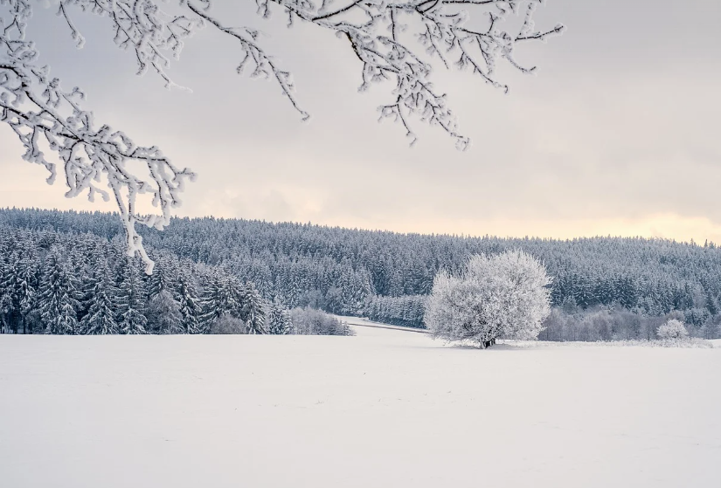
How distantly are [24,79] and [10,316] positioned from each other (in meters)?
59.4

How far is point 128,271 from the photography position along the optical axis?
170 feet

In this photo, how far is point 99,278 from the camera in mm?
49062

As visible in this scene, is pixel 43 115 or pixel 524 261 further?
pixel 524 261

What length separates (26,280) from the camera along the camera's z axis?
162 feet

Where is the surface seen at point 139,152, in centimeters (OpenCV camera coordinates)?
(-137, -57, 306)

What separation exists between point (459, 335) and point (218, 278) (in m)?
31.3

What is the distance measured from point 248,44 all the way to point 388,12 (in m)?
0.96

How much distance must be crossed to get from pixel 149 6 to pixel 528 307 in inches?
1251

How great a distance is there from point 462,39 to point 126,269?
55.9 metres

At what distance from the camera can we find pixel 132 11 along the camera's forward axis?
3531 millimetres

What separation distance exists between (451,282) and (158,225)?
31.7 meters

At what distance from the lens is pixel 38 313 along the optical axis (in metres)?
50.1

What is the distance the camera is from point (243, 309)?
184 ft

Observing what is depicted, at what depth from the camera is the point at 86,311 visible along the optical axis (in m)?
50.6

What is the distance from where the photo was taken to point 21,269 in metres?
49.4

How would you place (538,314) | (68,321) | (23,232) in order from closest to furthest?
(538,314), (68,321), (23,232)

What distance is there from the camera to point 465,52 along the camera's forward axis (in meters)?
3.46

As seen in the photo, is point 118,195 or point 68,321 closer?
point 118,195

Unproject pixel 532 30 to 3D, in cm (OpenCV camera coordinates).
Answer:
(108, -133, 310)

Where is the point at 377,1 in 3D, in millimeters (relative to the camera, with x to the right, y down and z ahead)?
(103, -1429, 2916)

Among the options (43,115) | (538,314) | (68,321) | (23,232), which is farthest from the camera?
(23,232)

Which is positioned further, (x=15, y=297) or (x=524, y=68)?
(x=15, y=297)
